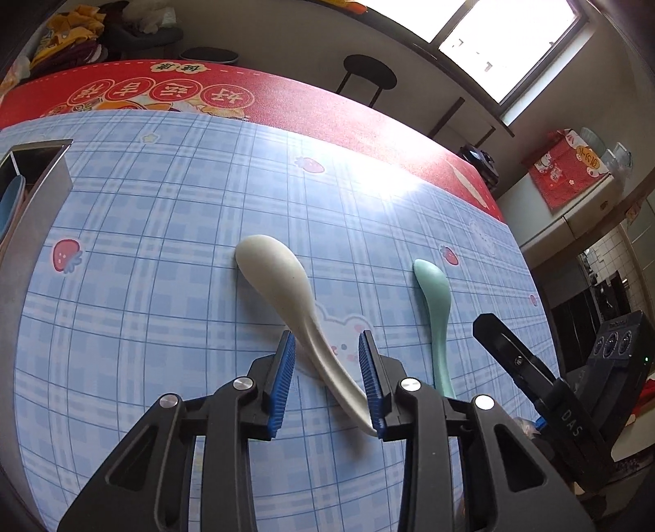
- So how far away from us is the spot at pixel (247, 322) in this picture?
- 13.5 cm
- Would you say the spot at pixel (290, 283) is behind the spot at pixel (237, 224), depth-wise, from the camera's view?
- No
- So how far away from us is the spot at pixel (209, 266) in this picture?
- 14.0 cm
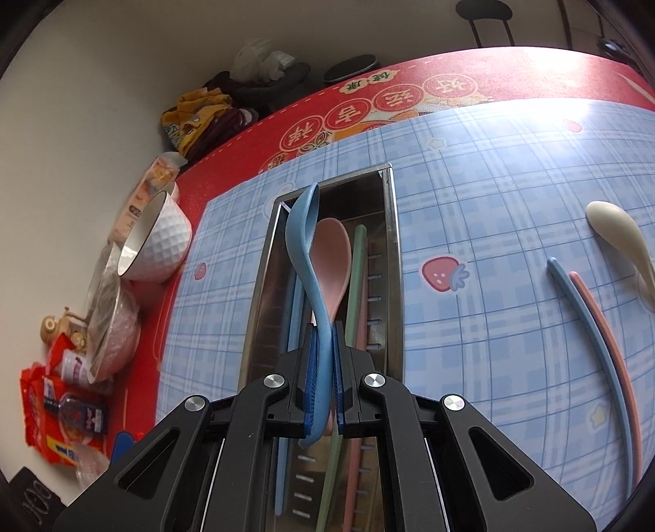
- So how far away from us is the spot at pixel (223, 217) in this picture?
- 31.4 cm
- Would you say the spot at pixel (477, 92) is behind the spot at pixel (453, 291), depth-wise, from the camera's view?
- Yes
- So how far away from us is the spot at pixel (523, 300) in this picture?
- 11.1 cm
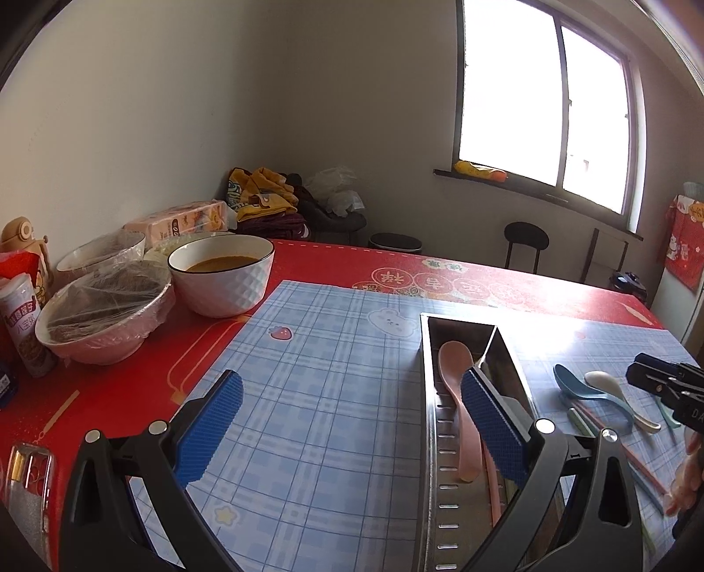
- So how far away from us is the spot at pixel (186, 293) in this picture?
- 28.1 cm
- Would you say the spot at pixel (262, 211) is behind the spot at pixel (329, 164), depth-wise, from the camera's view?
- No
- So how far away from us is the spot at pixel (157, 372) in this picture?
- 21.5 cm
